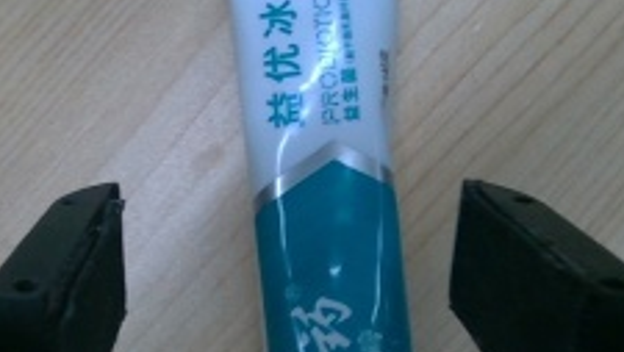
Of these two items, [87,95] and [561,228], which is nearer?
[561,228]

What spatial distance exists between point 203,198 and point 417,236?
0.178ft

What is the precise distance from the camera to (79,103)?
0.152 meters

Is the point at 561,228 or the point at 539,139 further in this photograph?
the point at 539,139

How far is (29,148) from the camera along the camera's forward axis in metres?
0.152

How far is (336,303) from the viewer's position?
0.432 ft

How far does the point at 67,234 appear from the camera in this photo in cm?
7.9

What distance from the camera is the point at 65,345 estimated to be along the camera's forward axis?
68 millimetres

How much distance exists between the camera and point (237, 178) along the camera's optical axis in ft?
0.502

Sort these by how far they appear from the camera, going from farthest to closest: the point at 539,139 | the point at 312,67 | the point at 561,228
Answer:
the point at 539,139 → the point at 312,67 → the point at 561,228

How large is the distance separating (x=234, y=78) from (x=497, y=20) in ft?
0.214

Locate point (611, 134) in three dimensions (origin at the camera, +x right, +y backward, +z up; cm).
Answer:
(7.0, -15.4, 1.0)

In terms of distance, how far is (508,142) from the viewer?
0.504 feet

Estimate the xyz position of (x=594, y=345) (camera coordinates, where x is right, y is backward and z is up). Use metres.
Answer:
(0.033, -0.075, -0.020)

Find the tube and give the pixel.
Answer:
[325,261]

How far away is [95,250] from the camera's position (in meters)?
0.082

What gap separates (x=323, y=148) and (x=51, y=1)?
8.3 centimetres
